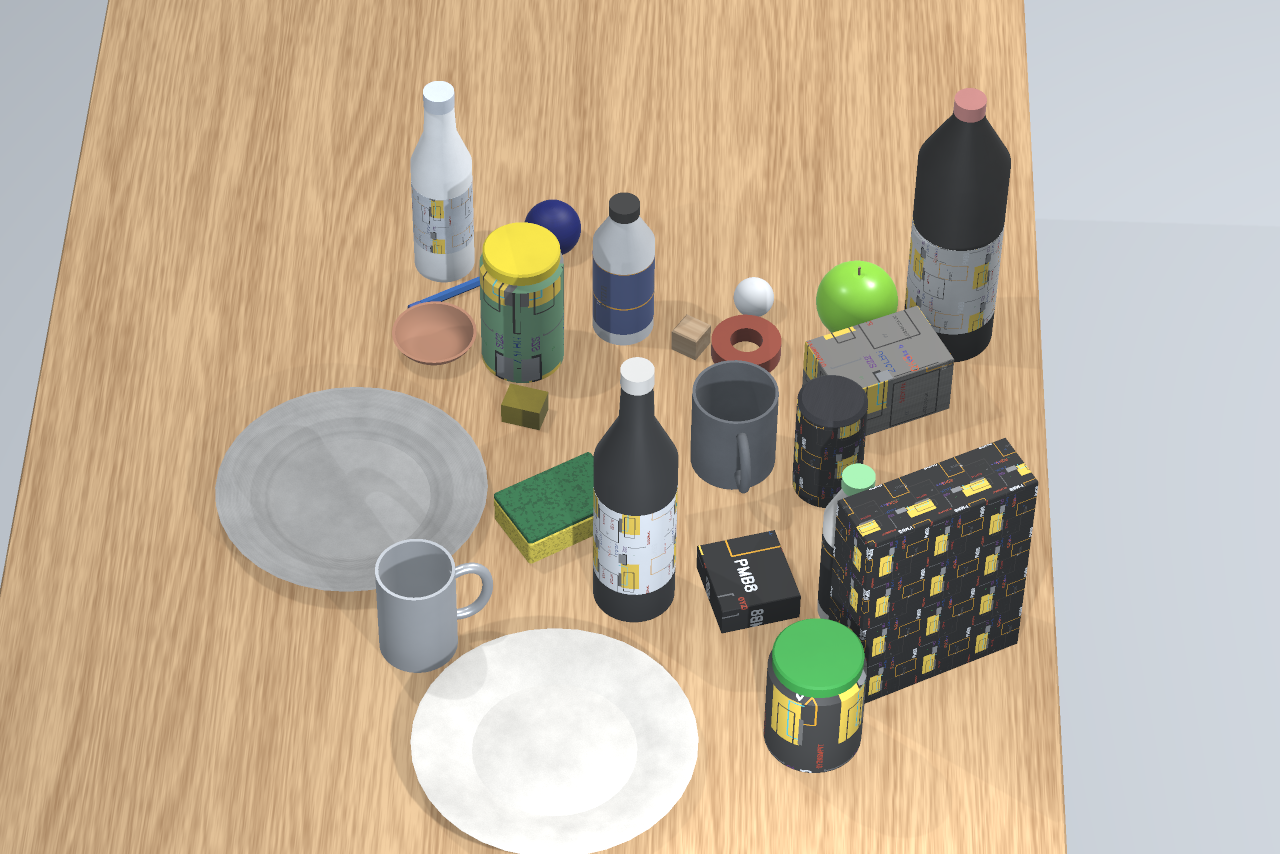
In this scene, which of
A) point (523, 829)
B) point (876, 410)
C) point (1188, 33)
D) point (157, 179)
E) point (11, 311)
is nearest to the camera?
point (523, 829)

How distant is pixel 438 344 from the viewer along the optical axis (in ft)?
12.625

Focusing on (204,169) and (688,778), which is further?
(204,169)

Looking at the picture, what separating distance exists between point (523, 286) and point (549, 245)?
0.160 feet

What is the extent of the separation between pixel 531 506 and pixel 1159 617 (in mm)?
1028

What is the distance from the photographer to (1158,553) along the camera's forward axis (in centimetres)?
448.3

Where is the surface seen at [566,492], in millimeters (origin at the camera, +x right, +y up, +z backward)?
(-69, -61, -3679)

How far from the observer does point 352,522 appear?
12.115 ft

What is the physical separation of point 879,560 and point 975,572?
12.3 cm

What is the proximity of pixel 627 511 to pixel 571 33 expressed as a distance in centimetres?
82.0

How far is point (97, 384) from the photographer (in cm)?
381.3

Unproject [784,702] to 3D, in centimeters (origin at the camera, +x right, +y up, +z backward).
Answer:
(12.7, -24.1, -344.2)

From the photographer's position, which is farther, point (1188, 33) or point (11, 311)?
point (1188, 33)

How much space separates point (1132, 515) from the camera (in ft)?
14.834

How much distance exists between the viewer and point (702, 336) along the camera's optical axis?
383.1 cm

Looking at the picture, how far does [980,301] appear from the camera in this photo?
3.792 m

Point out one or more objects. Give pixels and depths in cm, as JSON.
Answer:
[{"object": "bottle", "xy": [442, 191], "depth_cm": 381.7}]

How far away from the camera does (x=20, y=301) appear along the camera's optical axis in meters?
4.729
